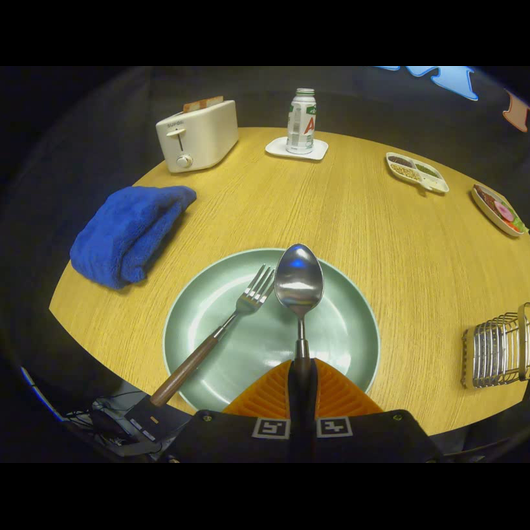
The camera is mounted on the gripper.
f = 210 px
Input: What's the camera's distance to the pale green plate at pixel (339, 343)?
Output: around 6.9 inches
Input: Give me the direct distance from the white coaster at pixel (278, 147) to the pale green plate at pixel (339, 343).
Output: around 17.3 inches
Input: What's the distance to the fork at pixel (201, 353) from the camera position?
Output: around 6.6 inches
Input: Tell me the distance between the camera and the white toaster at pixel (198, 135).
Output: around 10.9 inches
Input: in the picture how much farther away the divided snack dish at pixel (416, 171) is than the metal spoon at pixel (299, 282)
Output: around 6.9 inches
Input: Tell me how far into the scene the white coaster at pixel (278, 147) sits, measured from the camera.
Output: around 15.3 inches
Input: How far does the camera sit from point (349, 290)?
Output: around 7.3 inches
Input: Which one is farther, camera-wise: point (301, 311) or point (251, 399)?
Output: point (301, 311)
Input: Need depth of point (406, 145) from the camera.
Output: around 16.4 inches
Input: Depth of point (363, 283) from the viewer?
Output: around 8.4 inches
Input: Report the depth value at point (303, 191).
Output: around 12.1 inches
